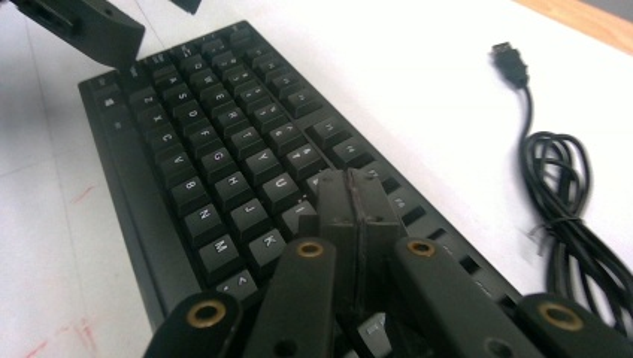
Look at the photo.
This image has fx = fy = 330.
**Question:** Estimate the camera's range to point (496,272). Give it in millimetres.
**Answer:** 128 millimetres.

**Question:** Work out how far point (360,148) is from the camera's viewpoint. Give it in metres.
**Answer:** 0.168 metres.

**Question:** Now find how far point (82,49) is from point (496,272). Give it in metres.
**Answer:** 0.182 metres.

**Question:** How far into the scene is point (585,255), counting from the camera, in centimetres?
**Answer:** 14.0 centimetres.

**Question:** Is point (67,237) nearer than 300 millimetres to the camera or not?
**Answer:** Yes.

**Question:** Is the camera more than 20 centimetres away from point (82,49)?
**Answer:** No.

